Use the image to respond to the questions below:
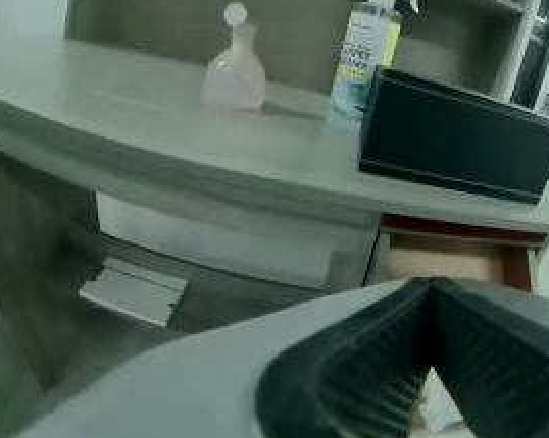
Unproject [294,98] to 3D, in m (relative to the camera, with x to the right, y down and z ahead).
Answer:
(0.026, -0.206, 0.525)

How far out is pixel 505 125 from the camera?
22.0 cm

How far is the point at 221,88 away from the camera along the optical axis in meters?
0.41

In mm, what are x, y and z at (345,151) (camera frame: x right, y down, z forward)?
(75, -73, 332)

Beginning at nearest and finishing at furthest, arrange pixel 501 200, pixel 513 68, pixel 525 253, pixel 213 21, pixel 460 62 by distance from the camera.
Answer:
pixel 501 200 → pixel 525 253 → pixel 513 68 → pixel 460 62 → pixel 213 21

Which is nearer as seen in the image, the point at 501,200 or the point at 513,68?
the point at 501,200

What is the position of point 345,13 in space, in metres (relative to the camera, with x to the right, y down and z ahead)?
(0.113, -0.407, 0.523)

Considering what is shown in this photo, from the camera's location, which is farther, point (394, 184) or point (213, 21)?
point (213, 21)

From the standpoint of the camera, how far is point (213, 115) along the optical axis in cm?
37.7

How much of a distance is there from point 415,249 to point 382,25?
0.933 ft

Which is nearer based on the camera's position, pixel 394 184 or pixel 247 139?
pixel 394 184

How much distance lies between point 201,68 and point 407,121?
50.7 centimetres

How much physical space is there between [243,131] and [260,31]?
1.223 feet

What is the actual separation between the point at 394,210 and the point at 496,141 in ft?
0.41

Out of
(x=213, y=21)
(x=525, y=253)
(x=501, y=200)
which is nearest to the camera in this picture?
(x=501, y=200)

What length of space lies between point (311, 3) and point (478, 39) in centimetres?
36.9

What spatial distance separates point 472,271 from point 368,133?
0.775ft

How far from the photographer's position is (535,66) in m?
2.21

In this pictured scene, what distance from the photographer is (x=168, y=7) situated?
609 millimetres

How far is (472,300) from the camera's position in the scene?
0.09 meters

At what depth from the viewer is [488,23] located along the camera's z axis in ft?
1.41

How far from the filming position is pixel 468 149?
243mm

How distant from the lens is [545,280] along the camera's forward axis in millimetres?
1138
